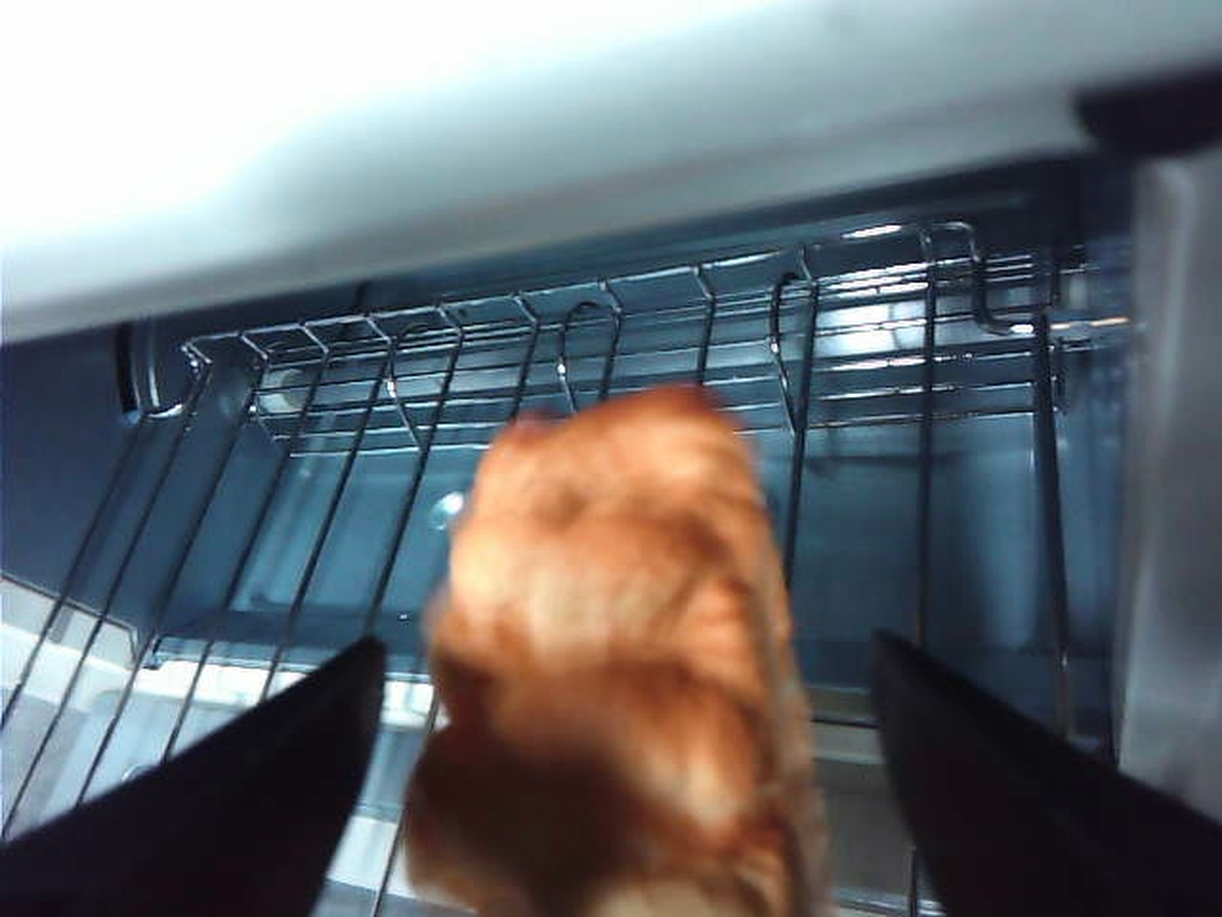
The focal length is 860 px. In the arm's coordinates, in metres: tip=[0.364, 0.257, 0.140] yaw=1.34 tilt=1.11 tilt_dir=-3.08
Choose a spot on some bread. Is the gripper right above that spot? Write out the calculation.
Bread: pixel (617, 768)
Spot straight below the gripper: (633, 662)
Offset right in the image ≈ 0.004 m
Offset up in the image ≈ -0.018 m
Image right, in the arm's axes = (cos(yaw), sin(yaw)) = (cos(1.34), sin(1.34)) = (0.229, 0.973)
Image up, in the arm's axes = (-sin(yaw), cos(yaw)) = (-0.973, 0.229)
Move = offset right · image right + offset up · image up = 0.004 · (0.229, 0.973) + (-0.018) · (-0.973, 0.229) = (0.018, 0.000) m
Target = tip + move = (0.364, 0.257) + (0.018, 0.000) = (0.382, 0.257) m
Length of the move = √(0.018² + 0.000²) = 0.018 m
Lined up (within 0.02 m)? 0.018 < 0.02, so yes
